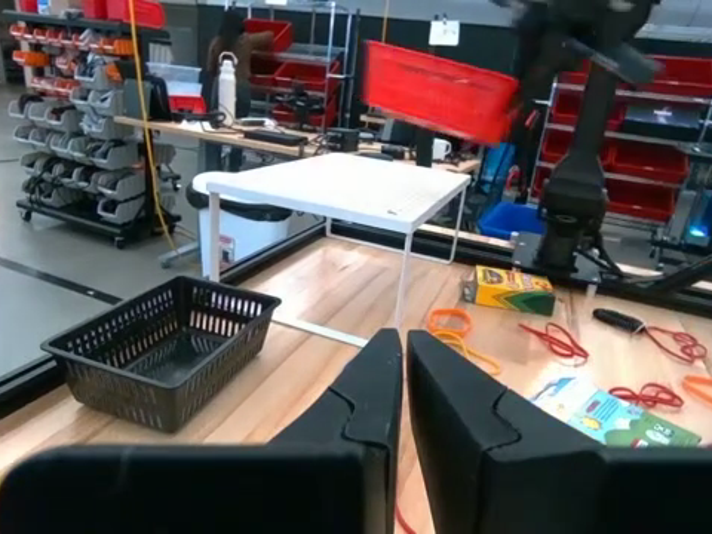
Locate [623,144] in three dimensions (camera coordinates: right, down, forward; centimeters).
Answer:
(194.7, -88.9, 345.8)

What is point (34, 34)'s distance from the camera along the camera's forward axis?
2620 mm

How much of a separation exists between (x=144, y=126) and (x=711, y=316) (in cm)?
242.6

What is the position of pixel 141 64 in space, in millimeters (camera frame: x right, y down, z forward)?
(-1086, -1027, 2443)

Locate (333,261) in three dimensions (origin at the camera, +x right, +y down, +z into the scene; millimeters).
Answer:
(-33, -7, 692)

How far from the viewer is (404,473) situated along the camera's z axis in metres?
0.33

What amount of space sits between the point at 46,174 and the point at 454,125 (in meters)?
3.07

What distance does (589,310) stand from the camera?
62.5cm

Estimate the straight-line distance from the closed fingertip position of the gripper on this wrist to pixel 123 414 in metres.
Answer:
0.30

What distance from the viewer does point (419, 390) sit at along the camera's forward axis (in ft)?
0.29

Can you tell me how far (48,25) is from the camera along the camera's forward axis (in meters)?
2.62

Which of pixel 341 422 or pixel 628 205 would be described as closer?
pixel 341 422

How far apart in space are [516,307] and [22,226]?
127.72 inches

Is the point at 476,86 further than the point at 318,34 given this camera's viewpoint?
No

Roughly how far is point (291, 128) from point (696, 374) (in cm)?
224.4

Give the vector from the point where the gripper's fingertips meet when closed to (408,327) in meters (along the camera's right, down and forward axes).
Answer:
(0.047, 0.046, 0.419)

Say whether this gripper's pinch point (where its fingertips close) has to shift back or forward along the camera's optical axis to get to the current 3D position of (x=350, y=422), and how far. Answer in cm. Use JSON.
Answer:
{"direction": "back", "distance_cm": 4.4}

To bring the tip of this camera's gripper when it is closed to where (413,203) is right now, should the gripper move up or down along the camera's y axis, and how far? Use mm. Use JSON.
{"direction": "up", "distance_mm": 83}

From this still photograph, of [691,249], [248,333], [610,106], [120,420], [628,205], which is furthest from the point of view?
[628,205]

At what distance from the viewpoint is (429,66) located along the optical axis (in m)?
0.46

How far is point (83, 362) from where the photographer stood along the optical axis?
32.4cm

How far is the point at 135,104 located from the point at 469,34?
2.59 meters

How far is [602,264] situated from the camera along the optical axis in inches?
27.75

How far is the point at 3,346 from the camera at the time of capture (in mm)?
1771

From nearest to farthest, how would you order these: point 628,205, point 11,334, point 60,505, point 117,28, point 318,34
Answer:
point 60,505, point 11,334, point 117,28, point 628,205, point 318,34

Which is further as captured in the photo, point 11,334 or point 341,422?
point 11,334

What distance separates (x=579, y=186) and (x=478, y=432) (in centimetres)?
66.3
